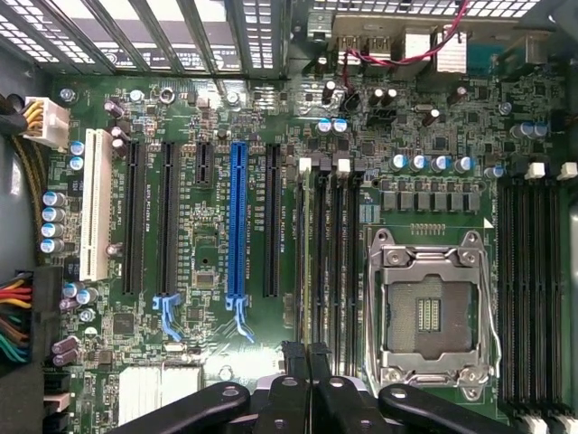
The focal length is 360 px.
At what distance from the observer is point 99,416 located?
0.207 metres

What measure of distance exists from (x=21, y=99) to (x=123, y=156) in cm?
6.2

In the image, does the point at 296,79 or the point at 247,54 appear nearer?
the point at 247,54

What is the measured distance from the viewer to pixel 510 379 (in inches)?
8.41

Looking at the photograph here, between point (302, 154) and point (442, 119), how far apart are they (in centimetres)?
9.1

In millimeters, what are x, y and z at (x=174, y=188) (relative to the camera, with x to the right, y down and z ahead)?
(-68, -20, 213)

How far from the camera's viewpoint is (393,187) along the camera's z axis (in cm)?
21.8

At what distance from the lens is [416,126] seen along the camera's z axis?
0.725 ft

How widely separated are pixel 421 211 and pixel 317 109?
0.089 meters

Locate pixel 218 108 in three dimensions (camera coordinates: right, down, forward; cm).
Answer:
(-4.3, -6.9, 21.8)

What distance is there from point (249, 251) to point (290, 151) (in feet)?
0.216

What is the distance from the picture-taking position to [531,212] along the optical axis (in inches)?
8.58

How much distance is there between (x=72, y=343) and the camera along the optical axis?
20.5 centimetres

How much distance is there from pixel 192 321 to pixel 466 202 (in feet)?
0.593

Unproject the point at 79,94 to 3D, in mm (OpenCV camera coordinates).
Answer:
(-127, -77, 215)

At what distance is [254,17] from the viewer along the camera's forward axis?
0.157 metres

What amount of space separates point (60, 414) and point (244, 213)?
158 mm

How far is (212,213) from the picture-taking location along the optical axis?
21.5cm

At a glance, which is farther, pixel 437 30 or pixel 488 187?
pixel 488 187

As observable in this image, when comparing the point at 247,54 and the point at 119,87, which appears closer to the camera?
the point at 247,54

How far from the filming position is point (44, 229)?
7.95 inches
